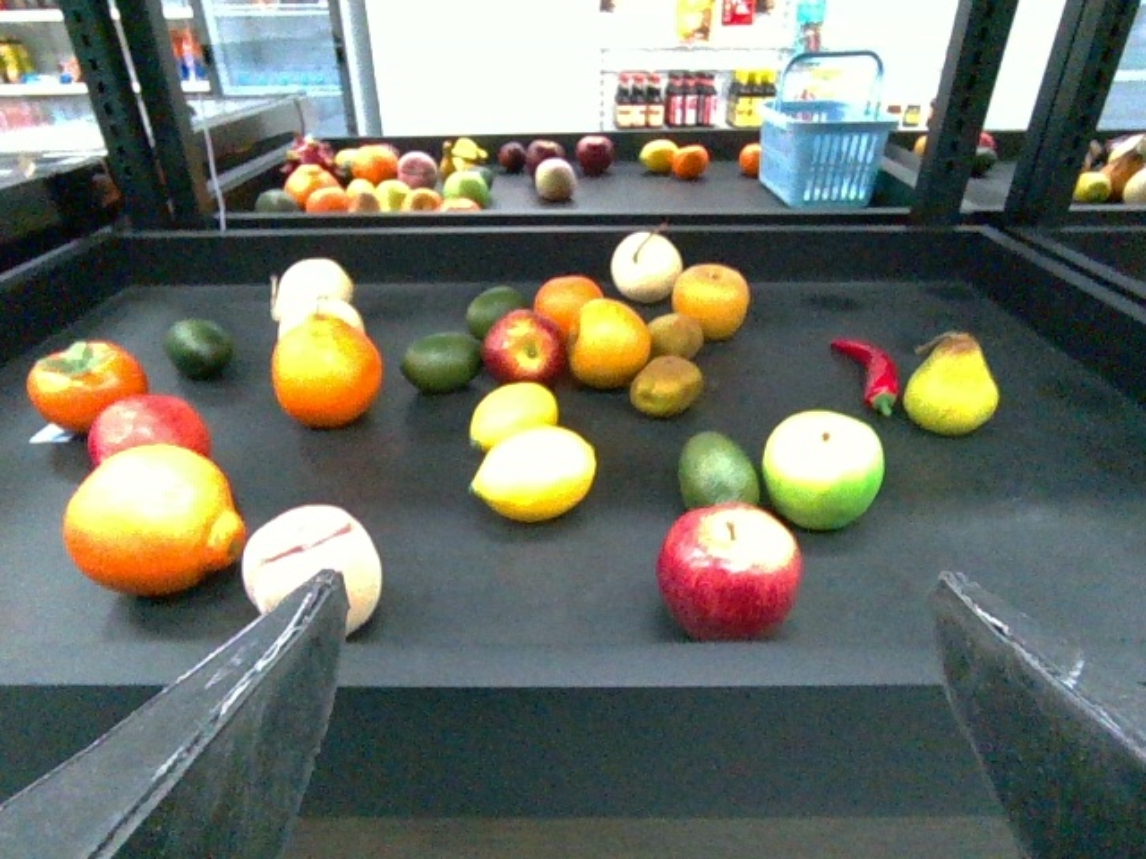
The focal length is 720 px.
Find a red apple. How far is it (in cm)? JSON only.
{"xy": [729, 569], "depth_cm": 39.2}
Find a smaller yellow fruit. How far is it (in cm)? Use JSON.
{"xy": [513, 414], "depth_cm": 59.5}
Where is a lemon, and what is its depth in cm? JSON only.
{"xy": [532, 473], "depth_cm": 51.5}
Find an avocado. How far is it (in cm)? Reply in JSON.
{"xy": [718, 469], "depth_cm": 52.1}
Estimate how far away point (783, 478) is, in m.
0.510
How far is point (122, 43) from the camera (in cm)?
99.8
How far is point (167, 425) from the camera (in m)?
0.552
